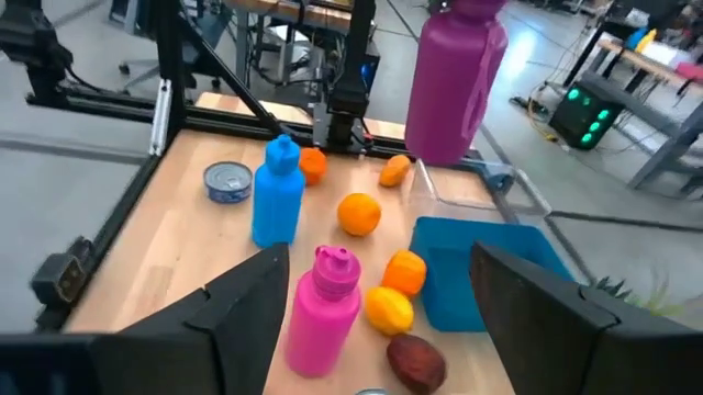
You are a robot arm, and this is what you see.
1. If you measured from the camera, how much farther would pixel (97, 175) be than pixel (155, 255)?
Approximately 1221 millimeters.
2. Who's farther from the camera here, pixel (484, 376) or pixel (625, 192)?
Pixel (625, 192).
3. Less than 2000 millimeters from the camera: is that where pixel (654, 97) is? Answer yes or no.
No.
